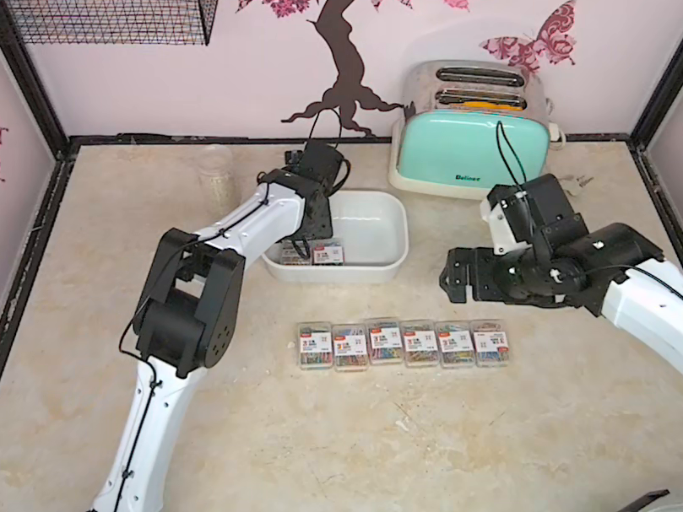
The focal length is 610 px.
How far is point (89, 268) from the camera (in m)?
1.053
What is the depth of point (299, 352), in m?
0.930
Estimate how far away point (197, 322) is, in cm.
62.6
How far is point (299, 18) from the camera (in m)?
1.080
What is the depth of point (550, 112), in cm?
116.5
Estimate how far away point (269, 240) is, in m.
0.754
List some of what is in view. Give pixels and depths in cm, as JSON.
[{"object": "paper clip box", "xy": [491, 348], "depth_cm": 92.8}, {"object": "paper clip box", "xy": [421, 338], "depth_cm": 93.2}, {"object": "paper clip box", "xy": [457, 337], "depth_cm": 93.2}, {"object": "paper clip box", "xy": [315, 340], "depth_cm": 93.0}, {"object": "paper clip box side-left", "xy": [351, 341], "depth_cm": 93.0}, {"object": "paper clip box", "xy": [384, 336], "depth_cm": 93.5}]
